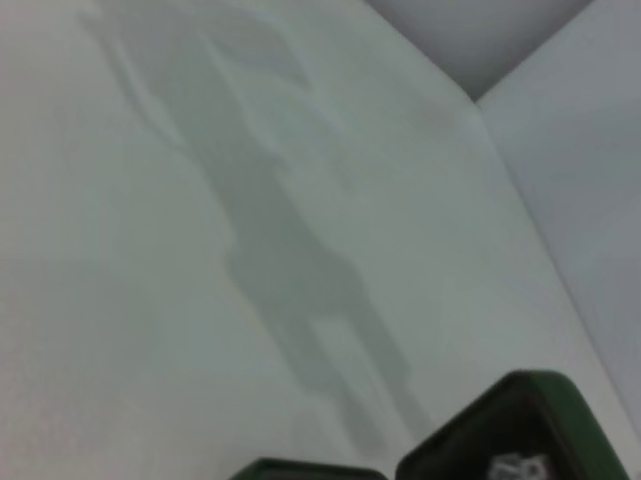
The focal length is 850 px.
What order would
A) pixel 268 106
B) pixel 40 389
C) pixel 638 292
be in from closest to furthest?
pixel 40 389, pixel 268 106, pixel 638 292

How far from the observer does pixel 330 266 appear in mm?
342

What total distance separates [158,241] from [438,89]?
44.9 cm

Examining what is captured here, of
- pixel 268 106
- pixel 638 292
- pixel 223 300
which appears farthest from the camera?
pixel 638 292

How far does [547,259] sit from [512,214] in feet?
0.13

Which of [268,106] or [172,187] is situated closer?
[172,187]

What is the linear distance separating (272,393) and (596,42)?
1.590ft

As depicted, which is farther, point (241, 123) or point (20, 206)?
point (241, 123)

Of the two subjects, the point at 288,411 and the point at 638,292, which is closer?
the point at 288,411

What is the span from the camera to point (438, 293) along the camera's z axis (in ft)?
1.36

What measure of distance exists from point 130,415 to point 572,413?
108mm

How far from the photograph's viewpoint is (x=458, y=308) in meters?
0.42

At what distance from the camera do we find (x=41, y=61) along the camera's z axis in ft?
0.89

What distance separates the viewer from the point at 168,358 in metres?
0.23

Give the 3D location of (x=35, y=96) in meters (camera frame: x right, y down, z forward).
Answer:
(-0.086, -0.044, 0.258)

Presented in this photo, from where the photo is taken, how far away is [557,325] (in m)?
0.53

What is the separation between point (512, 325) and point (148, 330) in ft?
0.92

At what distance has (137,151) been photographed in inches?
11.17

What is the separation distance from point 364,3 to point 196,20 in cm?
28.2

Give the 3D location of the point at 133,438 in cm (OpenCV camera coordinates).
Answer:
(-4.5, 4.8, 20.4)

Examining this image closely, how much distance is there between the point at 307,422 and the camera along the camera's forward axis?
0.867 ft

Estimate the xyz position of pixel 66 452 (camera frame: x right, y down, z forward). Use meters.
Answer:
(-0.056, 0.047, 0.186)

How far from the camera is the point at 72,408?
0.640 ft
